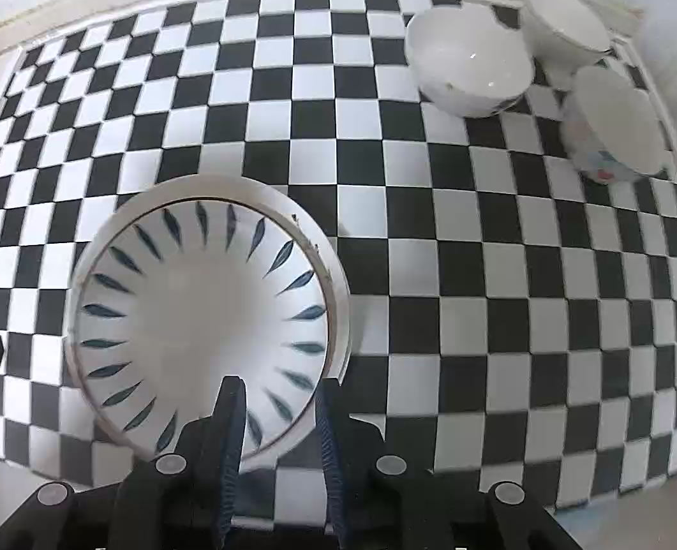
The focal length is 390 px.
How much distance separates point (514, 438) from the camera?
9.37 inches

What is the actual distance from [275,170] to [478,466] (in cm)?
25.3

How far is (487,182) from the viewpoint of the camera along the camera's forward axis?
27.9 cm

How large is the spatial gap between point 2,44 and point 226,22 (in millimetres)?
344

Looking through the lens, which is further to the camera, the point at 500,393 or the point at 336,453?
the point at 500,393

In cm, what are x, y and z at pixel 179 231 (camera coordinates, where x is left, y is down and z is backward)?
(10.2, -2.9, -24.0)

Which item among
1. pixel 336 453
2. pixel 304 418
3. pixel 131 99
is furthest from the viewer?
pixel 131 99

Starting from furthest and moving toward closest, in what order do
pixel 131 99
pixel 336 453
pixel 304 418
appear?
pixel 131 99
pixel 304 418
pixel 336 453

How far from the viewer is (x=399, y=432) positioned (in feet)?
0.782

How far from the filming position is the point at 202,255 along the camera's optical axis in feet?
0.807

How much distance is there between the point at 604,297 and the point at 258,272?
0.874 feet

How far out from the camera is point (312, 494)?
0.225 m

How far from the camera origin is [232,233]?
0.244m

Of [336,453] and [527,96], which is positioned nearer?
[336,453]

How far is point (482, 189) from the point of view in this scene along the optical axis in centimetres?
27.8

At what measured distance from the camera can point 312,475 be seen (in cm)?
22.9

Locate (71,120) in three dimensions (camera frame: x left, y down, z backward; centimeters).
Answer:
(24.6, -15.1, -29.0)

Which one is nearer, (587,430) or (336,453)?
(336,453)

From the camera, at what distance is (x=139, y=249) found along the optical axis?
0.769ft

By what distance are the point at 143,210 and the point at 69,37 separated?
31.4cm

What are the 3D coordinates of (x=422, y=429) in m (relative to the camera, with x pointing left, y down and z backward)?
(-0.057, 0.098, -0.239)

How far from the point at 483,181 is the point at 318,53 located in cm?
17.3

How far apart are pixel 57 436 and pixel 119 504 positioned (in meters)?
0.256
